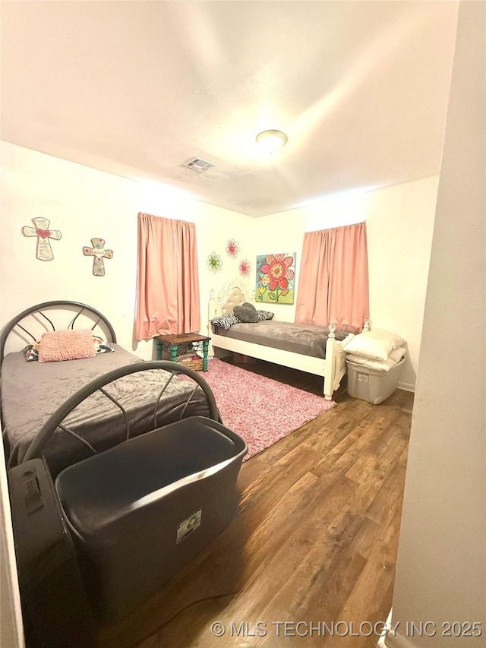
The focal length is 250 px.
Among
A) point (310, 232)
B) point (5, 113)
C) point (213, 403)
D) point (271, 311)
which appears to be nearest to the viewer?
point (213, 403)

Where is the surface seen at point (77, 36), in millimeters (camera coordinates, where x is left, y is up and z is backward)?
(801, 1386, -1208)

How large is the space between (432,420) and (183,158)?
2.67 meters

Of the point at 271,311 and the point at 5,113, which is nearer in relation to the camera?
the point at 5,113

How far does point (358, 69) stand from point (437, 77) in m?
0.44

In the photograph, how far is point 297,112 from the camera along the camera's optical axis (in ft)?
5.43

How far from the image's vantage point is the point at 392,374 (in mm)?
2566

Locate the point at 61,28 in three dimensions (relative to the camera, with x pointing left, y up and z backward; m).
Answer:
(0.85, 1.38, -1.17)

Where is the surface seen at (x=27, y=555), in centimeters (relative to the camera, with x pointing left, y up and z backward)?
(53, -57, -62)

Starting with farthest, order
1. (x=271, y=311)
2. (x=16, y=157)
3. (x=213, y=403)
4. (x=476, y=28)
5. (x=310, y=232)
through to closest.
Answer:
(x=271, y=311), (x=310, y=232), (x=16, y=157), (x=213, y=403), (x=476, y=28)

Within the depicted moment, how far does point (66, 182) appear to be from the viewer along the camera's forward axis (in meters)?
2.49

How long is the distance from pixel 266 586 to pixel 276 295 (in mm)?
3523

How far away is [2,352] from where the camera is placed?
2229 mm

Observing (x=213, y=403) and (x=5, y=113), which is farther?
(x=5, y=113)

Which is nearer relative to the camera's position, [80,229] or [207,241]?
[80,229]

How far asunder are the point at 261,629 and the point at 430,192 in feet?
11.6

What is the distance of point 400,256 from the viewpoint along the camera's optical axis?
2.85 m

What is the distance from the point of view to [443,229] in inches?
24.4

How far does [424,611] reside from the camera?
715mm

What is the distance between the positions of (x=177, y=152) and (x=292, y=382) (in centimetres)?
264

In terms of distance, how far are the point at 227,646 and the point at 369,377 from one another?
218 centimetres

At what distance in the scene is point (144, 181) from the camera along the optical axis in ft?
9.62

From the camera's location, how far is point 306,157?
2232mm
